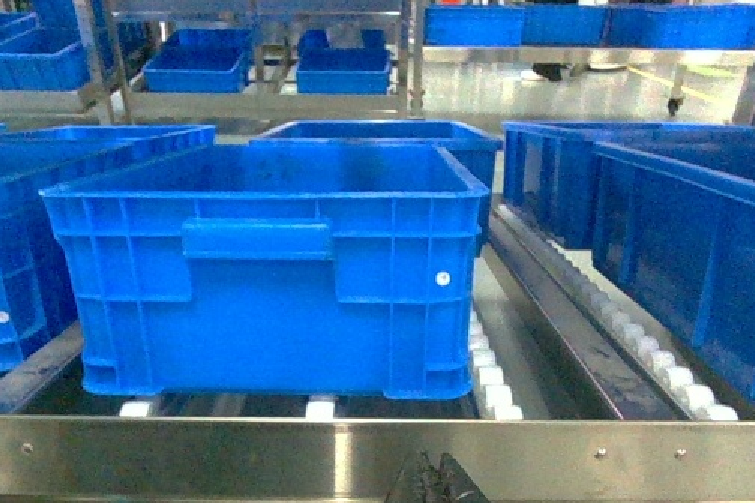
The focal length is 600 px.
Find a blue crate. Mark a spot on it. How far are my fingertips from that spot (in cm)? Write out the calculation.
Where the fingertips would meet: pixel (425, 476), depth ≈ 10.1 cm
Blue crate: pixel (236, 268), depth ≈ 43.0 cm
Forward = object depth - fingertip depth = 43.0 - 10.1 = 32.9 cm
Right of the fingertips ≈ -10.6 cm
Down from the fingertips ≈ -7.5 cm
Straight-line distance = sqrt(forward^2 + right^2 + down^2) = sqrt(32.9^2 + (-10.6)^2 + (-7.5)^2) = 35.4 cm
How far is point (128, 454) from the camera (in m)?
0.430
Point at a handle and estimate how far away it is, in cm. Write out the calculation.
Position in the image: (210, 237)
Edge pixels: (183, 238), (330, 241)
Apparent size = sqrt((330 - 183)^2 + (241 - 238)^2) = 147 px
Physical size ≈ 10.1 cm
Depth = focal length * physical size / apparent size = 600 * 10.1 / 147 = 41.2 cm
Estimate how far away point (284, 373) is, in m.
0.471
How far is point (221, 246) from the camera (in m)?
0.412
